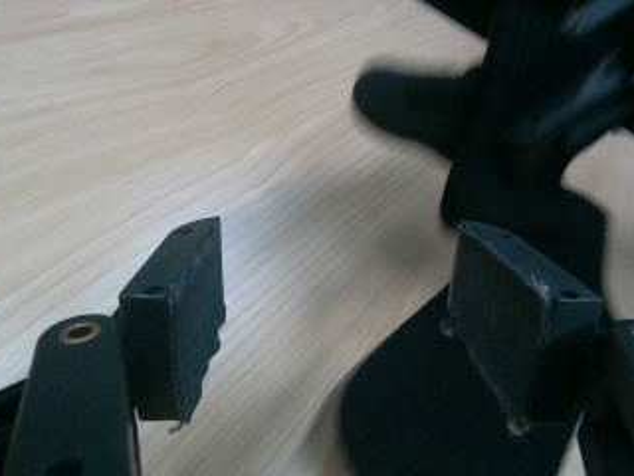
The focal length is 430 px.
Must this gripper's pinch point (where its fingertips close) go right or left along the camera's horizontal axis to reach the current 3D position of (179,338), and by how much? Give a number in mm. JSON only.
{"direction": "left", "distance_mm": 28}

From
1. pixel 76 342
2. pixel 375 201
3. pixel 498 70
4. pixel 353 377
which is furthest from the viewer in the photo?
pixel 375 201

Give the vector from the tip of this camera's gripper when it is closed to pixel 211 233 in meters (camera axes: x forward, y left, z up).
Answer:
(-0.020, 0.028, 0.009)

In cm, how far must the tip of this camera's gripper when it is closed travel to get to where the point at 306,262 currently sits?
8.7

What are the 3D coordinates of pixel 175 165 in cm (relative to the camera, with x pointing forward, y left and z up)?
(21.1, 7.1, 3.6)

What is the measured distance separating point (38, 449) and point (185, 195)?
164 mm

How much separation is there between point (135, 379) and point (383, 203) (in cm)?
19.4

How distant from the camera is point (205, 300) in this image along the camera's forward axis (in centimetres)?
8.7

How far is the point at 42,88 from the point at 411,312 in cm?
21.7

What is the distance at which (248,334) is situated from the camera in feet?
0.549

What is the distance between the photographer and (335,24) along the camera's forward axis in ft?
1.277

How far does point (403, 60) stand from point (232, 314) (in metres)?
0.308

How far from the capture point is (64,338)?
0.212ft

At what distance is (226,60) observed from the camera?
289 mm

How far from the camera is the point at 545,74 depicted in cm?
13.6

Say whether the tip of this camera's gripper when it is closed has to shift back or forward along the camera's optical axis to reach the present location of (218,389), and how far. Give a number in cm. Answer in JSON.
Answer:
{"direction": "forward", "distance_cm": 3.6}

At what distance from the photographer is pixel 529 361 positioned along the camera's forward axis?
0.076 meters

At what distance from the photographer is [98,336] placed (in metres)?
0.066

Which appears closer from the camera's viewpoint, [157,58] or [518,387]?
[518,387]

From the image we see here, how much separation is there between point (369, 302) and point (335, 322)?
0.071ft

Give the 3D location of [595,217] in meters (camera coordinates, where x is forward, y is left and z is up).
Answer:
(0.298, -0.189, 0.014)

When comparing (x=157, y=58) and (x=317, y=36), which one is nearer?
(x=157, y=58)

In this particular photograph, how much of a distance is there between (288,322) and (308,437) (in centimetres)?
4.5

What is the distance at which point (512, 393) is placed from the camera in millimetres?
81

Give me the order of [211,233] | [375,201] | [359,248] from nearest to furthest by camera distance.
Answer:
1. [211,233]
2. [359,248]
3. [375,201]

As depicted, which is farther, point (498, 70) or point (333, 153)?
point (333, 153)

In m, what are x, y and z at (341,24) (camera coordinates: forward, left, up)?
(0.394, -0.022, 0.195)
